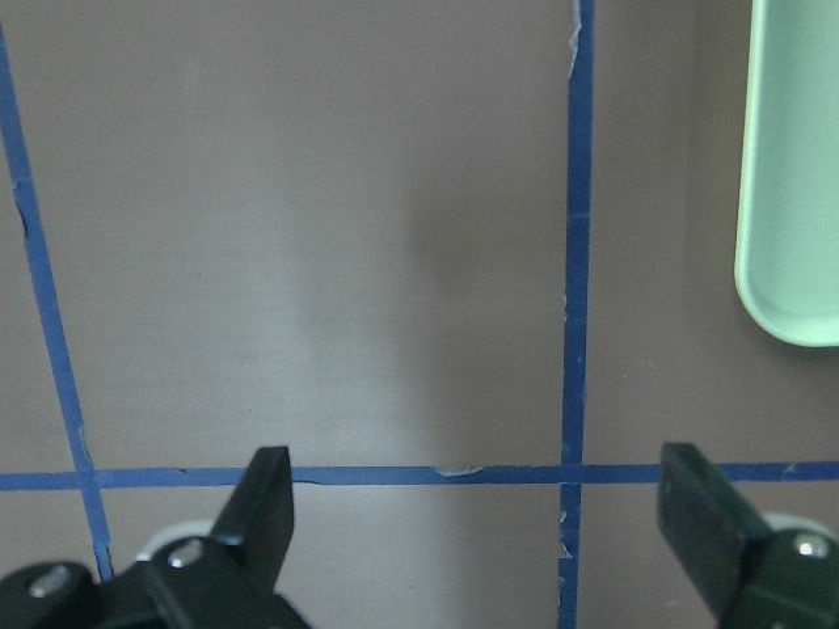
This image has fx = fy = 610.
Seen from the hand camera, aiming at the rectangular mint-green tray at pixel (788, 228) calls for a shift up.
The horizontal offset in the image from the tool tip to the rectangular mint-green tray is 132 mm right.
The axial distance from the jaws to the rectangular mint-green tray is 105 mm.
